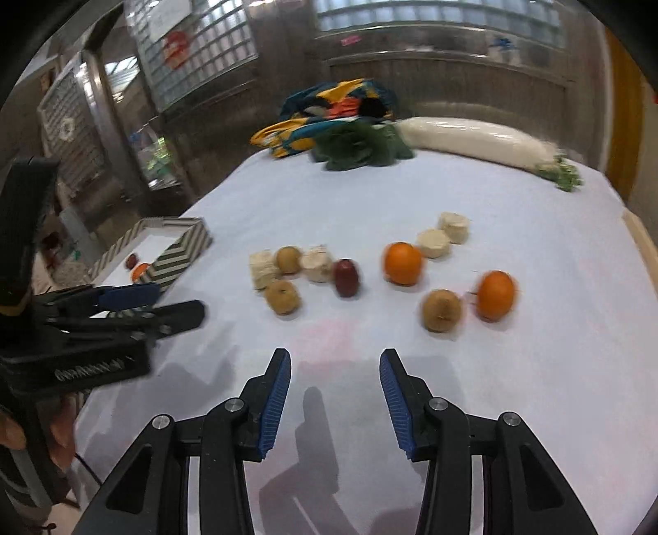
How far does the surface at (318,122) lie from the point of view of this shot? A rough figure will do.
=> 45 centimeters
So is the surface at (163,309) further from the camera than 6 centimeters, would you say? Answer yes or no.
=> Yes
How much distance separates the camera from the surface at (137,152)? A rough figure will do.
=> 127 centimeters
